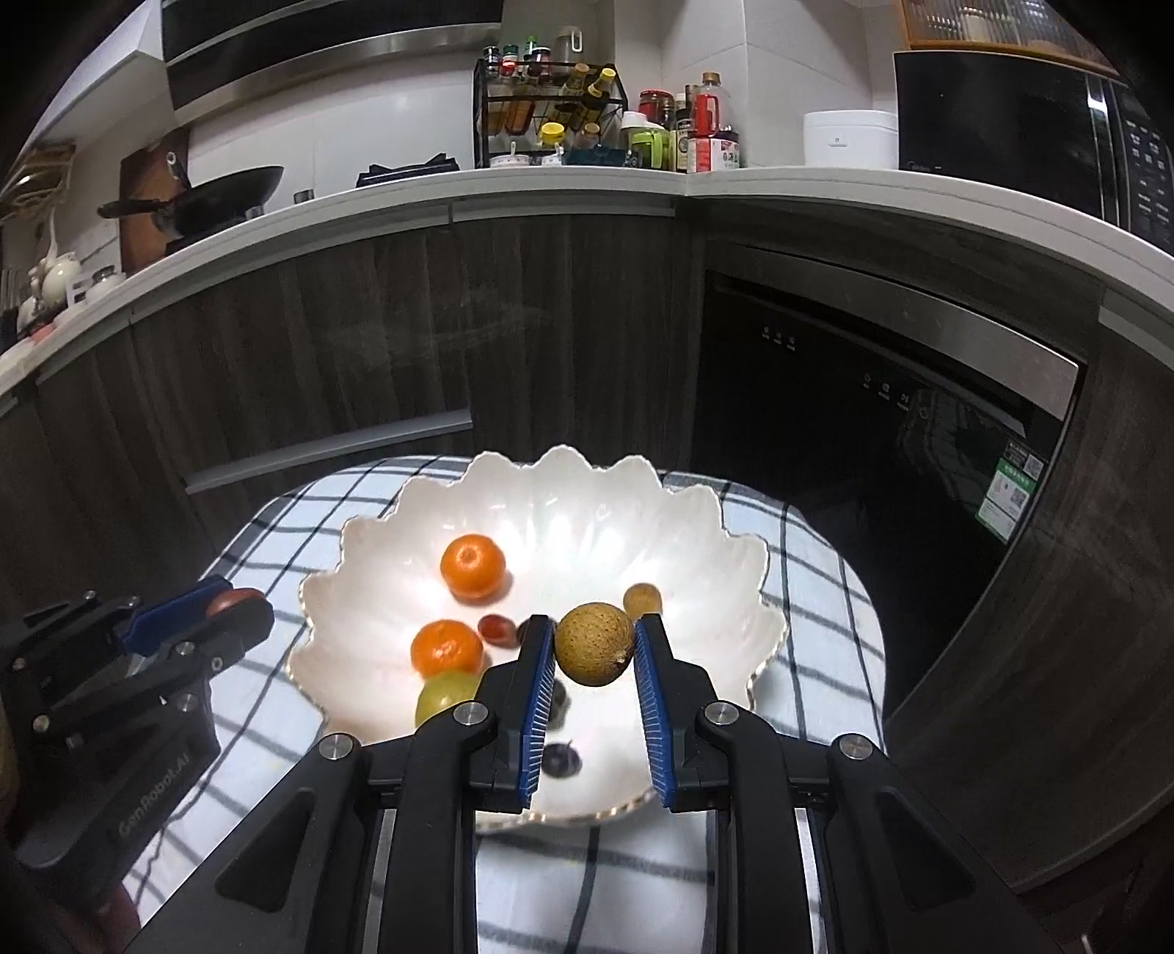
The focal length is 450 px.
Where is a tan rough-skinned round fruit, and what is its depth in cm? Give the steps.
Pixel: (593, 644)
Opposite edges: (593, 602), (593, 687)
Size in pixels = 687 - 602 = 85 px
Physical size: about 2.3 cm
Distance = focal length * physical size / size in pixels = 450 * 2.3 / 85 = 12.2 cm
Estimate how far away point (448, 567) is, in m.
0.30
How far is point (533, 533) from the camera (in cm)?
35.5
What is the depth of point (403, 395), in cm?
67.2
